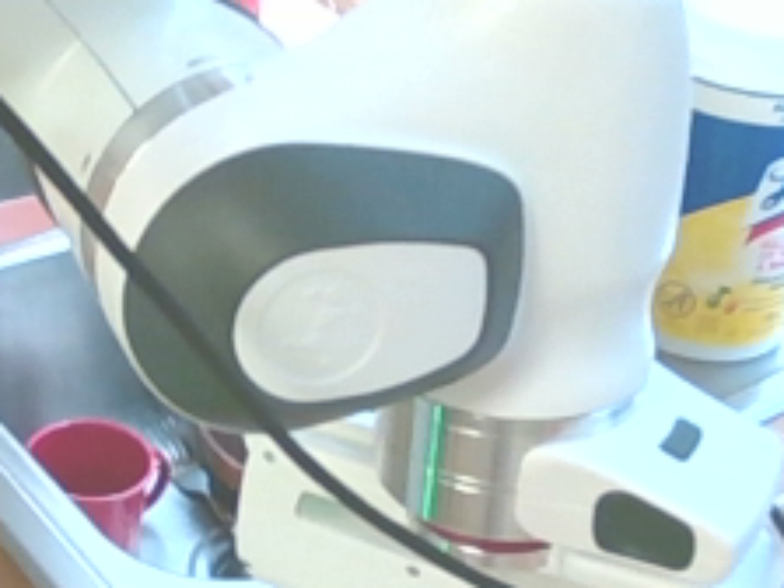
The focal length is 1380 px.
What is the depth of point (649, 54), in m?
0.363
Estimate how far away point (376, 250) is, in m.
0.349
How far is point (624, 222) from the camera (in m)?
0.382
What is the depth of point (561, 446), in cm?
41.7
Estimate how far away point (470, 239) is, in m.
0.356
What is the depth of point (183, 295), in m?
0.352
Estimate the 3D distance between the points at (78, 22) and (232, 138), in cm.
10.3
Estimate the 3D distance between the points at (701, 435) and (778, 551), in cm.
4.7
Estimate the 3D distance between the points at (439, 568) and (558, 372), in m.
0.107
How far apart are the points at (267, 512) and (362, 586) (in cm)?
4.5
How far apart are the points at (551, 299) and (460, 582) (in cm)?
13.1
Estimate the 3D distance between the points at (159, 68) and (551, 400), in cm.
15.1
